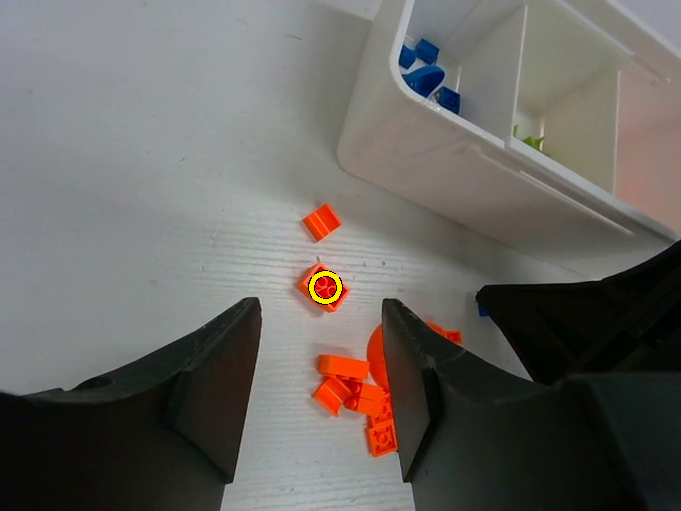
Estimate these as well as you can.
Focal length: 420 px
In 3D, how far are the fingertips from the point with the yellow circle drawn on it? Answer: About 81mm.
